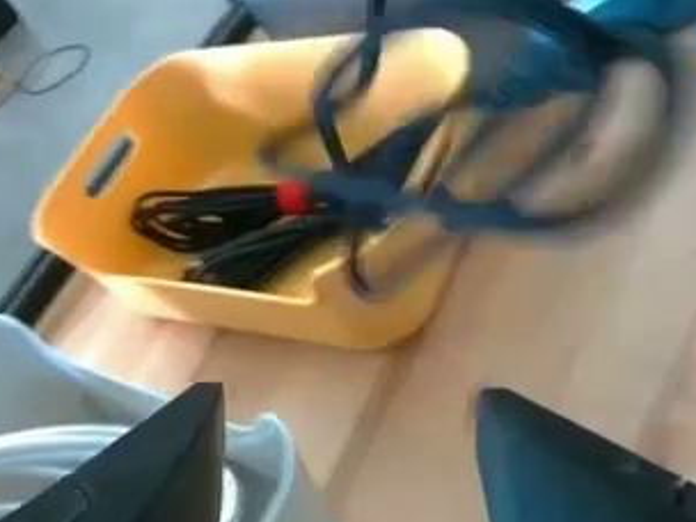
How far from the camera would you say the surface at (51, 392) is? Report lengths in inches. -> The surface at (51, 392) sits about 13.7 inches away.
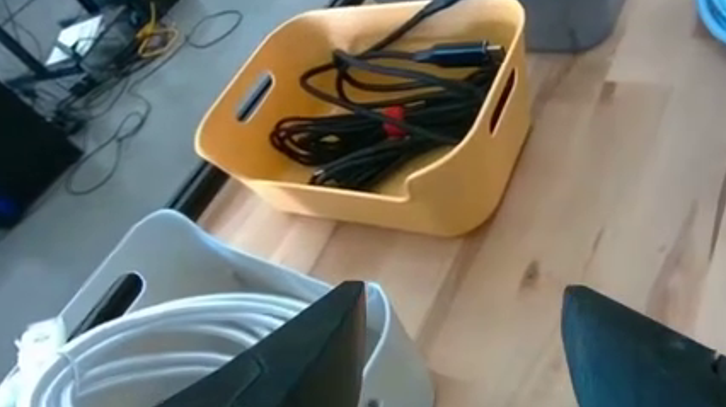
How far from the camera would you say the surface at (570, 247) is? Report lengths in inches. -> The surface at (570, 247) sits about 11.8 inches away.
